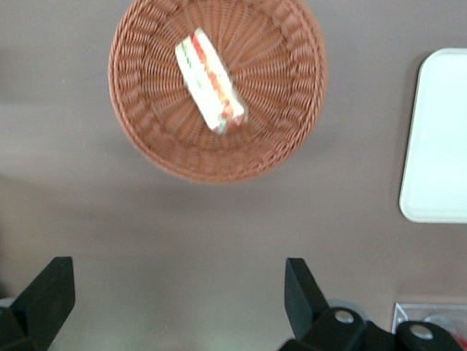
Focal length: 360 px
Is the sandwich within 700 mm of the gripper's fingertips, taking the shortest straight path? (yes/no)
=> yes
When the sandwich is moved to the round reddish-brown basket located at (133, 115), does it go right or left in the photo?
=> left
